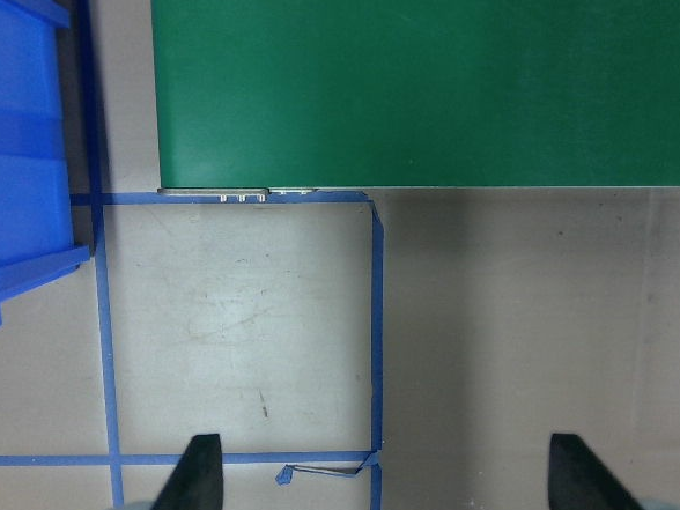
Estimate the real-world distance between pixel 371,322 and pixel 98,152.

274 mm

Which is farther from the spot the photo was taken from, pixel 98,152 or pixel 190,56?

pixel 98,152

Guess how far pixel 230,449 is from the lens.

494 mm

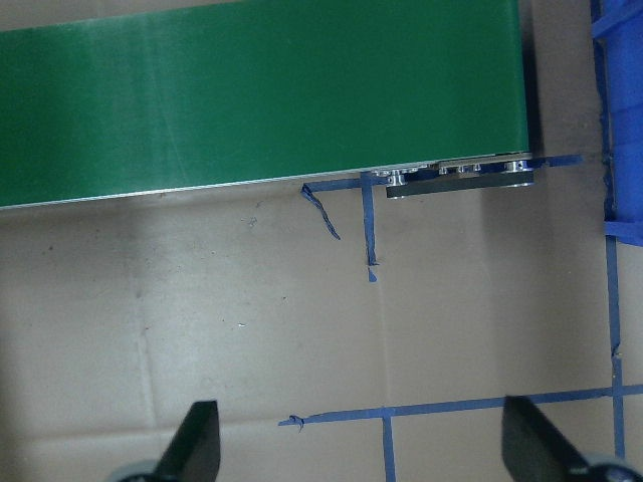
Estimate the real-world distance between pixel 556,328 and pixel 27,307.

547 mm

Which is farther from the spot the photo was taken from, pixel 556,328 or pixel 451,45?

pixel 556,328

Guess how far pixel 555,257 is from the lens.

468 mm

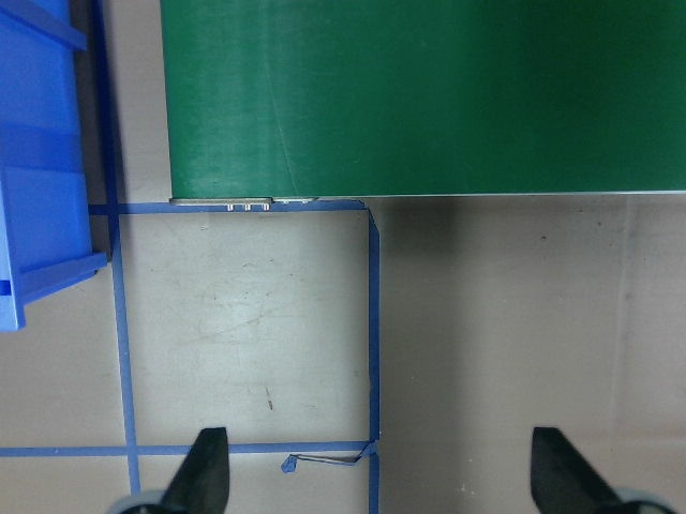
Estimate the real-world distance between pixel 77,195 and pixel 409,272.

304 mm

Which is farther from the spot the photo was taken from, pixel 5,72 or pixel 99,81?

pixel 99,81

Guess how far pixel 77,195 is from the lens.

432 mm

